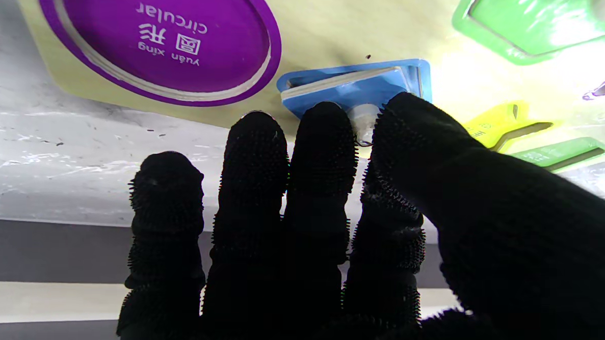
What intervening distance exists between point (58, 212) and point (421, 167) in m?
0.314

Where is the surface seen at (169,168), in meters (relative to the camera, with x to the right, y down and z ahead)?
(-0.044, 0.000, 0.091)

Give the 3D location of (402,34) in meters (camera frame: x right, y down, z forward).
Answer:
(0.022, -0.031, 0.064)

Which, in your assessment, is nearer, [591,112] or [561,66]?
[561,66]

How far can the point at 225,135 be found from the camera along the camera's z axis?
0.387 ft

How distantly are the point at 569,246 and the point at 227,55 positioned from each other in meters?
0.077

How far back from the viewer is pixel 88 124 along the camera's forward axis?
4.16 inches

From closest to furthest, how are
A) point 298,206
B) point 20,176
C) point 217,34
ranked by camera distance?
point 217,34 < point 298,206 < point 20,176

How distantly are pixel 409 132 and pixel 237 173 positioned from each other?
51 millimetres

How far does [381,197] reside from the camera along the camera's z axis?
0.324ft

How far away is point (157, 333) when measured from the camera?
0.085m

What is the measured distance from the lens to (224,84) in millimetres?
79

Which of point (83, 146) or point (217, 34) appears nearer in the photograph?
point (217, 34)

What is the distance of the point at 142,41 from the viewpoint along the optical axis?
0.064m

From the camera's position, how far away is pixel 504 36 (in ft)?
0.216

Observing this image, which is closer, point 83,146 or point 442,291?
point 83,146

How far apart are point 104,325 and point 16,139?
0.273m

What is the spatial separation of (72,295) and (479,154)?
1.275ft

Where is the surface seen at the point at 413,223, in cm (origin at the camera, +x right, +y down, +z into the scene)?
(4.0, 1.9, 10.1)

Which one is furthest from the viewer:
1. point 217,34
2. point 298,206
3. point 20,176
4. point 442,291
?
point 442,291

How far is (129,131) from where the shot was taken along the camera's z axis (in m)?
0.113

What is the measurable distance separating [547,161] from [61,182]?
0.281 m

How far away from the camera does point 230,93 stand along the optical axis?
82mm
